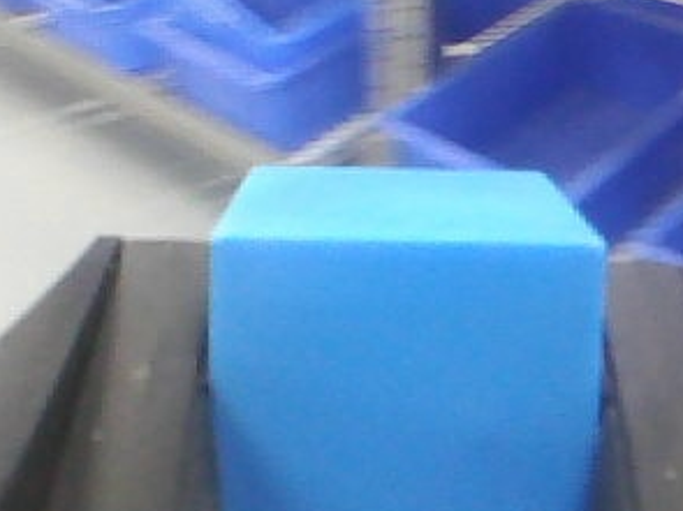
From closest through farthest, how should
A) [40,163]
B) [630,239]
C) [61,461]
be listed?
[61,461] < [630,239] < [40,163]

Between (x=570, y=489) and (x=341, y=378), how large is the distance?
0.073 feet

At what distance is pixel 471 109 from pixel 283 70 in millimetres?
314

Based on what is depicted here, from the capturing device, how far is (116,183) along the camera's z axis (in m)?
2.14

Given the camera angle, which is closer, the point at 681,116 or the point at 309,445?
the point at 309,445

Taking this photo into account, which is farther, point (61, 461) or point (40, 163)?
point (40, 163)

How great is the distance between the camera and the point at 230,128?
6.585 ft

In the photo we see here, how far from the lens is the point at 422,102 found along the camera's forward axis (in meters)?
1.66

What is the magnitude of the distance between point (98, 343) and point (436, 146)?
1.44 m

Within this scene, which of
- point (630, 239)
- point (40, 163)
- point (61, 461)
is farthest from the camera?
point (40, 163)

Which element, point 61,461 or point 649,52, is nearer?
point 61,461

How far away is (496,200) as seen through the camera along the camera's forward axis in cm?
10.7

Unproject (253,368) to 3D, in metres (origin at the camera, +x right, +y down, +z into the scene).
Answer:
(-0.007, 0.010, 0.101)

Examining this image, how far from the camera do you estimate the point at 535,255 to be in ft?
0.31

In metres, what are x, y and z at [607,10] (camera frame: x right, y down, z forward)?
(0.429, -0.393, 1.805)

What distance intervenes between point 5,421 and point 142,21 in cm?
199.2

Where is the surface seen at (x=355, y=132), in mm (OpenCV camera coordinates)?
(21, -187, 1752)

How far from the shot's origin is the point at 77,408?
0.308 ft

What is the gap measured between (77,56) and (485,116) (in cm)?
91.1

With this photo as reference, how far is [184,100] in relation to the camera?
206.2 centimetres

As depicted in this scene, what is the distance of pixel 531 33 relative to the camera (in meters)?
1.74

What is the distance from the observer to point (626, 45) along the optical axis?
1.82 meters
